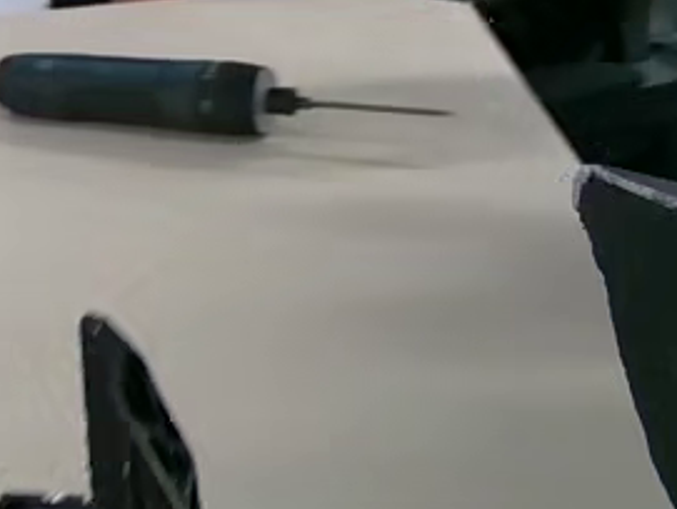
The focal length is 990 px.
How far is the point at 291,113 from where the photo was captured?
0.509 metres

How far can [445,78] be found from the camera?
0.560 meters

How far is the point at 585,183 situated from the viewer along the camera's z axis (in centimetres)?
10.7

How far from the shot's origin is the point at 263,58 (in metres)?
0.606

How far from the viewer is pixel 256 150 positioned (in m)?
0.503

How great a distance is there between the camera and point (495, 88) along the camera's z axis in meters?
0.542

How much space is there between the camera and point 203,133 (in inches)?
20.31

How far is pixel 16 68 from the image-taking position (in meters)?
0.539
